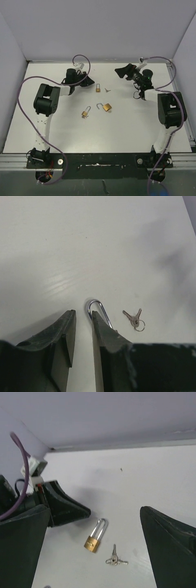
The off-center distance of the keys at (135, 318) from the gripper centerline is 0.074 meters right.
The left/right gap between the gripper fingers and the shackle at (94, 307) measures 0.012 meters right.
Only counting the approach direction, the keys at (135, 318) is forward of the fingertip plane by 0.041 meters.
